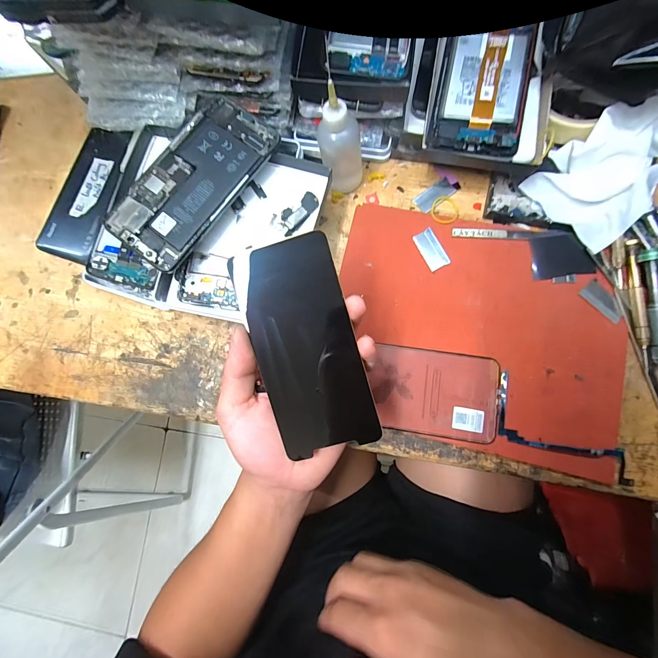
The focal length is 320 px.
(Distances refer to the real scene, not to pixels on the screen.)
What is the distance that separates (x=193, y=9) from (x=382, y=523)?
20.64 inches

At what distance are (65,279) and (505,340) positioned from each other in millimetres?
439

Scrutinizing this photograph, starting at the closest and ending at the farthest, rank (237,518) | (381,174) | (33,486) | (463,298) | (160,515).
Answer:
(237,518)
(463,298)
(381,174)
(33,486)
(160,515)

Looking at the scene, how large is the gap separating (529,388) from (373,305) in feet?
0.492

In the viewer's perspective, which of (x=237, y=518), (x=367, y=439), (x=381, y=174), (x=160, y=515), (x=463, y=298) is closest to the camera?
(x=367, y=439)

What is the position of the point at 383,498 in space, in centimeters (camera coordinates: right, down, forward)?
(7.0, 22.0, 42.1)

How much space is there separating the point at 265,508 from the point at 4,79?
22.33 inches

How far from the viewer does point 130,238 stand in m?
0.270

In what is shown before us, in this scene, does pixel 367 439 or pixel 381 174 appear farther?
pixel 381 174

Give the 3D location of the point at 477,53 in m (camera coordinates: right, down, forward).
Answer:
(0.125, -0.232, 0.273)

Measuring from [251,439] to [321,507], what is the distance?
0.704ft

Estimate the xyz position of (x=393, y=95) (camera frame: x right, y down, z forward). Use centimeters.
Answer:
(5.6, -20.3, 28.3)

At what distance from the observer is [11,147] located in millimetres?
371

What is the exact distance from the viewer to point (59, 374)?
1.063 feet

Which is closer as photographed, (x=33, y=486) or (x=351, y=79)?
(x=351, y=79)

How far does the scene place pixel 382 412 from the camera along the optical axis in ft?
0.934

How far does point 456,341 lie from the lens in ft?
0.946

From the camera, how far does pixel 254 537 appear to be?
25.7 cm

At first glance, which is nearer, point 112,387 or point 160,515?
point 112,387

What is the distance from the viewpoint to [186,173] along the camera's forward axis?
0.910ft

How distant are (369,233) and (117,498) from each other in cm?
117.7

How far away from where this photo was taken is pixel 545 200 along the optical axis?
0.298m

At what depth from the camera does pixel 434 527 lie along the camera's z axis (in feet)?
1.298
